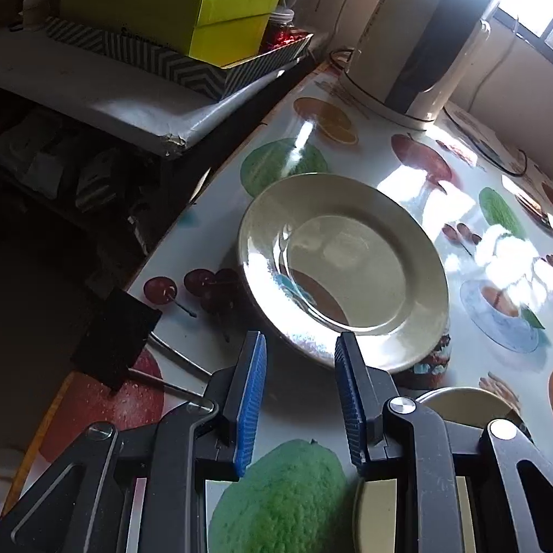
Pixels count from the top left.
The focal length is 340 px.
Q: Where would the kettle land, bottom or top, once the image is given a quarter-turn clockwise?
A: bottom
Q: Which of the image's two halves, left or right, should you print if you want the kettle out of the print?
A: left
